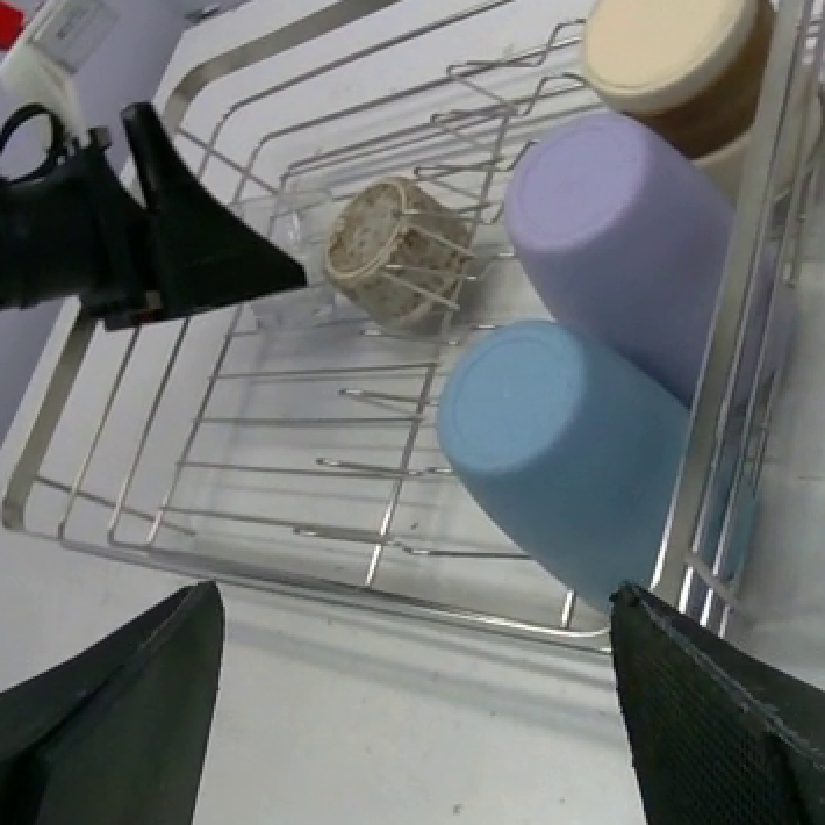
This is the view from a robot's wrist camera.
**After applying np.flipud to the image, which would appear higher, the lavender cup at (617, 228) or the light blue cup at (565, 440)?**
The light blue cup.

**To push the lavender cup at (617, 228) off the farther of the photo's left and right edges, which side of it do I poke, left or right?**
Right.

